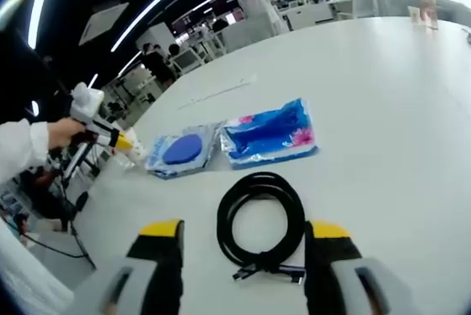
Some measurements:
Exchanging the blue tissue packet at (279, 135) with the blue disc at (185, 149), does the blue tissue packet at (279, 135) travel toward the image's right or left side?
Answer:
Left
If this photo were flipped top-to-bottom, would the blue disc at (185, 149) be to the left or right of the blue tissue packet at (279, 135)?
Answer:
Left
